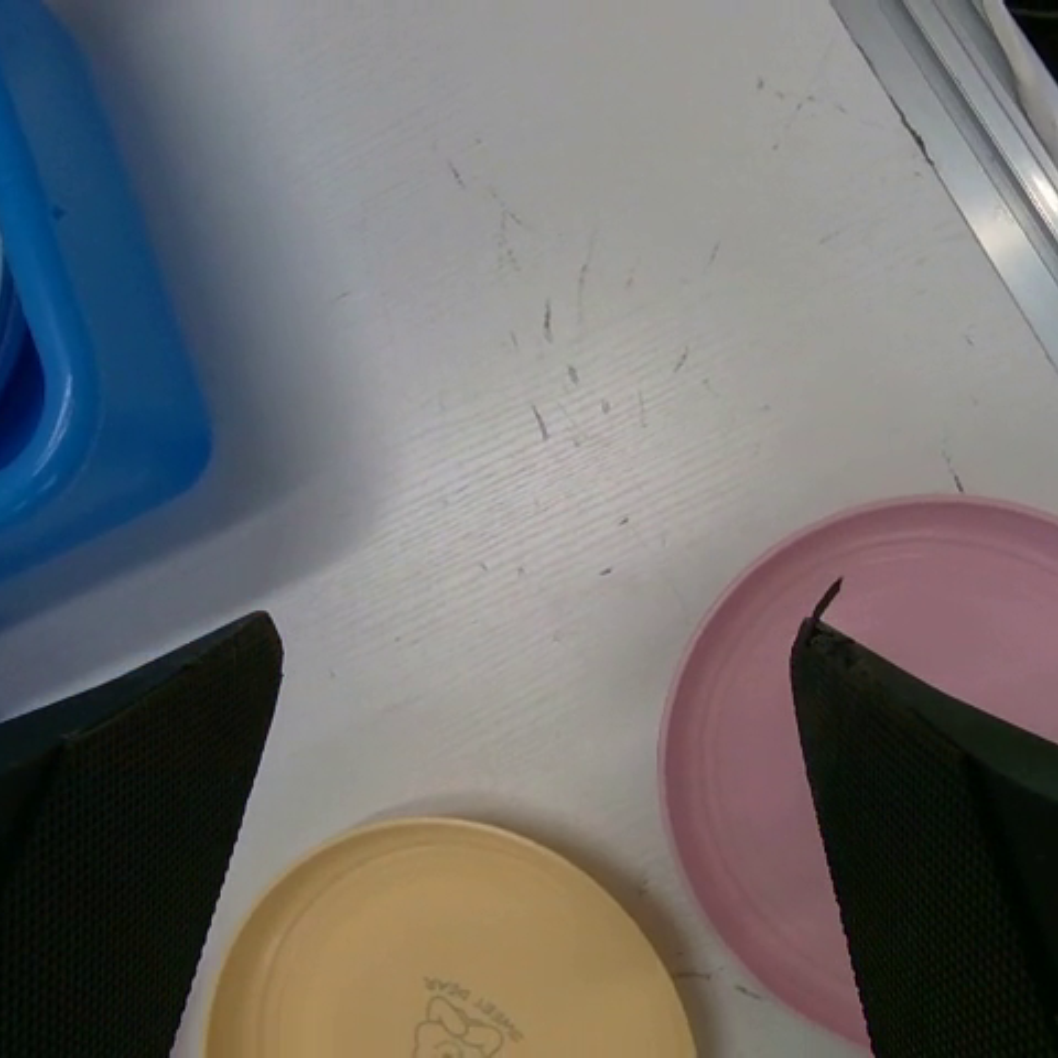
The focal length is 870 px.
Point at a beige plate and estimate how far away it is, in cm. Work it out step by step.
Pixel: (428, 937)
Edges: (236, 938), (644, 938)
Size in pixels = 644 - 236 = 408 px
True size: about 16.6 cm
Depth = focal length * true size / size in pixels = 870 * 16.6 / 408 = 35.4 cm
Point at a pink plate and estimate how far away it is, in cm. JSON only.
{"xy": [988, 596], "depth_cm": 32.4}
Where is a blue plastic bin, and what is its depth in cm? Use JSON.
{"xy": [95, 435], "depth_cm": 26.9}
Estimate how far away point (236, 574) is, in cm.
38.5
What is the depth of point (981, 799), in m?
0.08
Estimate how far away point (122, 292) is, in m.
0.34
